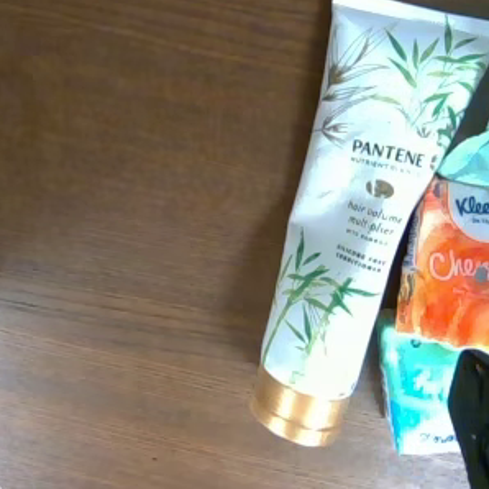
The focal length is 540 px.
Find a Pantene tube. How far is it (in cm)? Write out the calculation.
Position in the image: (411, 53)
Edges: (324, 444), (421, 6)
Apparent size = √((421 - 324)² + (444 - 6)²) = 449 px
Real size ≈ 21.3 cm
Depth = focal length · real size / apparent size = 540 · 21.3 / 449 = 25.6 cm
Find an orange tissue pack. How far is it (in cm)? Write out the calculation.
Position in the image: (476, 232)
Edges: (456, 347), (486, 189)
Apparent size = √((486 - 456)² + (347 - 189)²) = 161 px
Real size ≈ 7.2 cm
Depth = focal length · real size / apparent size = 540 · 7.2 / 161 = 24.1 cm
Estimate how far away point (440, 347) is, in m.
0.257
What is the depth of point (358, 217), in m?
0.241
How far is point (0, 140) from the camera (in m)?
0.291
